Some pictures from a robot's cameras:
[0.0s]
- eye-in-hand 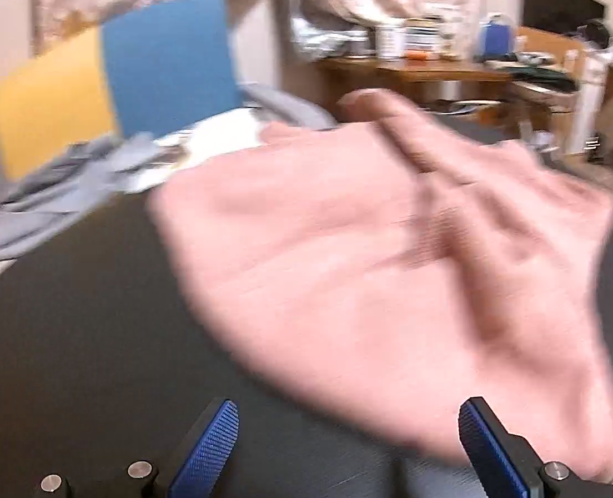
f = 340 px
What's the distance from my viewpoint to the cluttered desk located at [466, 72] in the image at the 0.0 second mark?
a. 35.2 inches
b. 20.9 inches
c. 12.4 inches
a
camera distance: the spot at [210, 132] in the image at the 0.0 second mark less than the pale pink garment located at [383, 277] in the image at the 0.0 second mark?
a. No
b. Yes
a
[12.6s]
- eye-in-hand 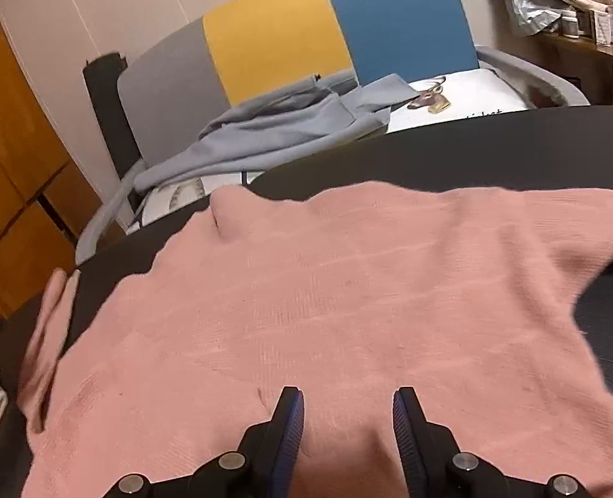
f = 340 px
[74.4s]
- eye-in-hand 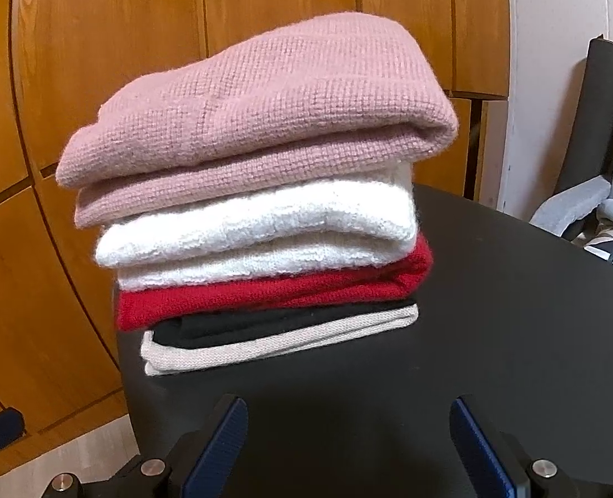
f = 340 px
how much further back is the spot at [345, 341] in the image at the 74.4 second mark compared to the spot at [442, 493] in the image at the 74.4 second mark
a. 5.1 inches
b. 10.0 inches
a
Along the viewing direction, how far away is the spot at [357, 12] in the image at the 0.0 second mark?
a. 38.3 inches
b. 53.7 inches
a
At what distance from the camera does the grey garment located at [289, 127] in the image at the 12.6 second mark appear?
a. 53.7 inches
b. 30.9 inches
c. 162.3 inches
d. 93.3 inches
b
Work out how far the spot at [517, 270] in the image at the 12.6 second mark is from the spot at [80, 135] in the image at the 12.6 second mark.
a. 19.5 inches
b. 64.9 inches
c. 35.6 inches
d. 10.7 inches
b
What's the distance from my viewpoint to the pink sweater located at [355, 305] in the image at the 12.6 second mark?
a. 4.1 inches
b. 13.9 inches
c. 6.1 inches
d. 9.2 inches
d
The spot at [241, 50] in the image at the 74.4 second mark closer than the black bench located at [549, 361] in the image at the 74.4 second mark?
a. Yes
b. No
a
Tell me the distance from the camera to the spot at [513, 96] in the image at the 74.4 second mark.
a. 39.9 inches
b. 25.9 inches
a
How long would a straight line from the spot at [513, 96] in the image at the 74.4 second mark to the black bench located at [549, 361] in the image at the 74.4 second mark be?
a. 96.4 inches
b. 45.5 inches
b
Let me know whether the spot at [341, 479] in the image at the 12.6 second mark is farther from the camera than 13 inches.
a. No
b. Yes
a
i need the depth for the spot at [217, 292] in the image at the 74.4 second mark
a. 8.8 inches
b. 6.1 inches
a
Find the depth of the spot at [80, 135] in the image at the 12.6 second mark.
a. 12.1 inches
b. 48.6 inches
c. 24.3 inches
b
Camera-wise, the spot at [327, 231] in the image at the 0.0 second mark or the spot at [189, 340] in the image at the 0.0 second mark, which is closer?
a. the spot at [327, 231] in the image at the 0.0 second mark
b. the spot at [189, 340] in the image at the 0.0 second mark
b
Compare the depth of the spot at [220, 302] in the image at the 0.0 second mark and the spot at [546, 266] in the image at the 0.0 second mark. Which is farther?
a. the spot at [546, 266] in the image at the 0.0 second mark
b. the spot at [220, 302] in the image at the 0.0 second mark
b
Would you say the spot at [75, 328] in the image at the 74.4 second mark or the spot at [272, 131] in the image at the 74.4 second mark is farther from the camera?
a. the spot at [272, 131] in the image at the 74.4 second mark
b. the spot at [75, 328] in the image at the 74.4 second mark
b
